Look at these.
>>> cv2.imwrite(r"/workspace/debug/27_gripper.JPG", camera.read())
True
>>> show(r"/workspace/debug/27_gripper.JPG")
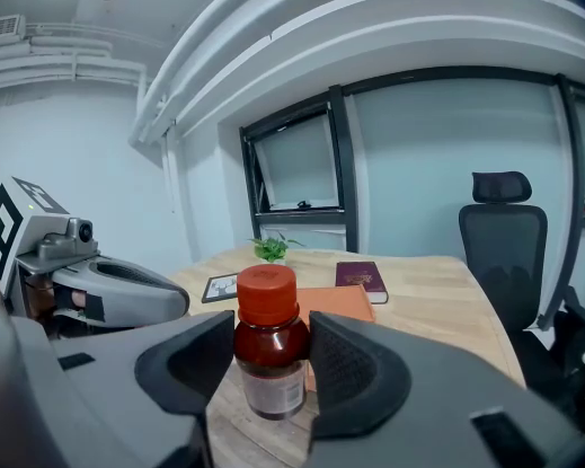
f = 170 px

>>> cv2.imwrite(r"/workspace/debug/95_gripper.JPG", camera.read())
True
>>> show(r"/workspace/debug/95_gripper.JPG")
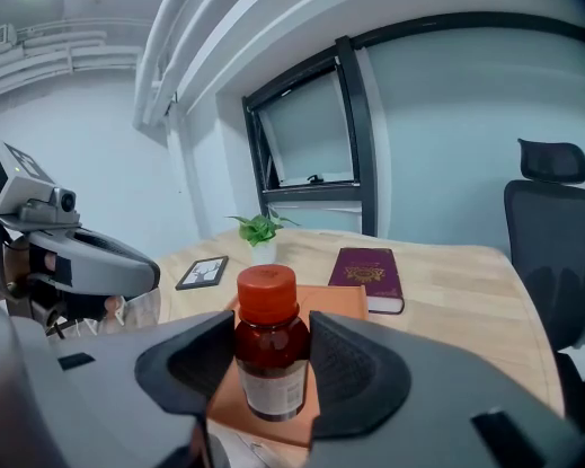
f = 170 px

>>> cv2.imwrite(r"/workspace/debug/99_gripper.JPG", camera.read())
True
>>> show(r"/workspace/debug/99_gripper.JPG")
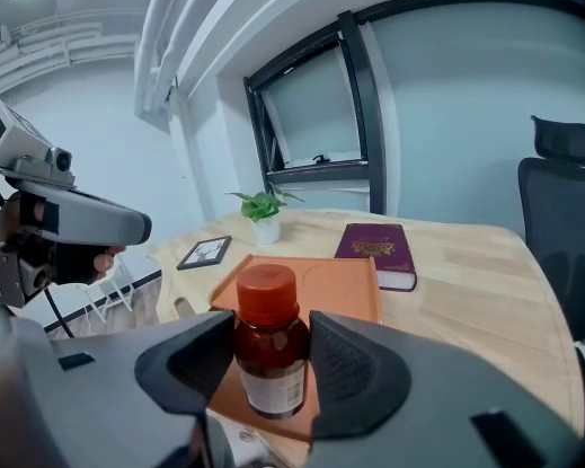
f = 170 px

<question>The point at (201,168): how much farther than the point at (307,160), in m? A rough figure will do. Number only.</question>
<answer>0.3</answer>
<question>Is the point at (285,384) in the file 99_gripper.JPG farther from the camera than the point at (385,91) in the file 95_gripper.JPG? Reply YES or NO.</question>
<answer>NO</answer>
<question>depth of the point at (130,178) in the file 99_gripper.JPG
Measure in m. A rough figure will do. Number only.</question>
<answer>1.3</answer>
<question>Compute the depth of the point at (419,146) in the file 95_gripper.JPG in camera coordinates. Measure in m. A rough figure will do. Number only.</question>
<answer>0.7</answer>
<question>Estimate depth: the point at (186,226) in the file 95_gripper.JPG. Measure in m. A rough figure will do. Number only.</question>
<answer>1.7</answer>
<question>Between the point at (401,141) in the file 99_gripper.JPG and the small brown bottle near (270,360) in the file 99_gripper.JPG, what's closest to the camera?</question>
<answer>small brown bottle near (270,360) in the file 99_gripper.JPG</answer>
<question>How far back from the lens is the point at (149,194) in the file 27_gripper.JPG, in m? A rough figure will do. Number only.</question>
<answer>1.6</answer>
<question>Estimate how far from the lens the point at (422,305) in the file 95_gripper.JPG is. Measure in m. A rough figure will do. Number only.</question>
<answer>0.3</answer>
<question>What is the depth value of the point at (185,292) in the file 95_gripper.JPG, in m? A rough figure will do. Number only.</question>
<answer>0.5</answer>
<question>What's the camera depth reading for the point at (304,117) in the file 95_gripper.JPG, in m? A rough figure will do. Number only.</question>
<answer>1.1</answer>
